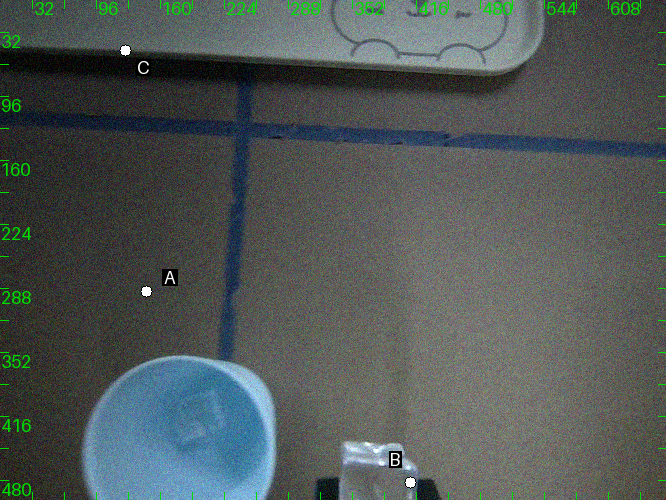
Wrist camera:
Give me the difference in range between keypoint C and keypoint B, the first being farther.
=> 14.7 cm
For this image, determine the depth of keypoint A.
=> 28.5 cm
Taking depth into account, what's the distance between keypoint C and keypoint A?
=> 14.9 cm
